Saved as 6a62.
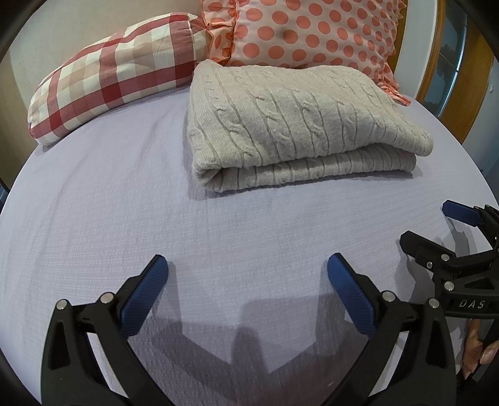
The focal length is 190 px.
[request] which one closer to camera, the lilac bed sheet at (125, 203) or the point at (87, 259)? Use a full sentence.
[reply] Out of the lilac bed sheet at (125, 203) and the point at (87, 259), closest to the camera is the point at (87, 259).
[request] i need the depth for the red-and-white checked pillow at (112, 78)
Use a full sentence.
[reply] Looking through the camera, the red-and-white checked pillow at (112, 78) is about 0.199 m away.
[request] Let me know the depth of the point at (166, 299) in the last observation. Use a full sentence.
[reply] Along the camera's viewing axis, the point at (166, 299) in the last observation is 0.102 m out.
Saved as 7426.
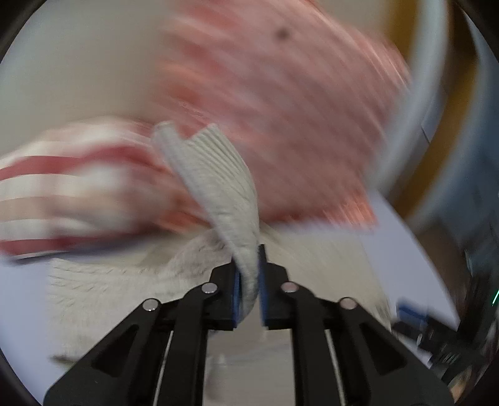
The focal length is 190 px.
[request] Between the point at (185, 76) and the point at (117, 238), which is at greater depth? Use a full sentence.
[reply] Of the point at (185, 76) and the point at (117, 238), the one farther from the camera is the point at (117, 238).
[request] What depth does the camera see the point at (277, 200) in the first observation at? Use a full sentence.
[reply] From the lens, the point at (277, 200) in the first observation is about 0.145 m away.
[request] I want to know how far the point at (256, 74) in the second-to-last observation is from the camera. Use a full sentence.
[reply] Along the camera's viewing axis, the point at (256, 74) in the second-to-last observation is 0.166 m out.
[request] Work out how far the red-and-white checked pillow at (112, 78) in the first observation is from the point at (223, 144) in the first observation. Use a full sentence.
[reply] A string stretched from the red-and-white checked pillow at (112, 78) in the first observation to the point at (223, 144) in the first observation would measure 0.267 m.
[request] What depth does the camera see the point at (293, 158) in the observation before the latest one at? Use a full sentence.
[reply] The z-distance from the camera to the point at (293, 158) in the observation before the latest one is 0.146 m.
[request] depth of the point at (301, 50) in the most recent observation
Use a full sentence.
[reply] The point at (301, 50) in the most recent observation sits 0.165 m from the camera.
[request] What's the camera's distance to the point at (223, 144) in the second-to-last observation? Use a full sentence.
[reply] Relative to the camera, the point at (223, 144) in the second-to-last observation sits at a depth of 0.130 m.
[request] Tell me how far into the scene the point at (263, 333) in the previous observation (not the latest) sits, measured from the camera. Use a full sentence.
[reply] Looking through the camera, the point at (263, 333) in the previous observation (not the latest) is about 0.093 m away.
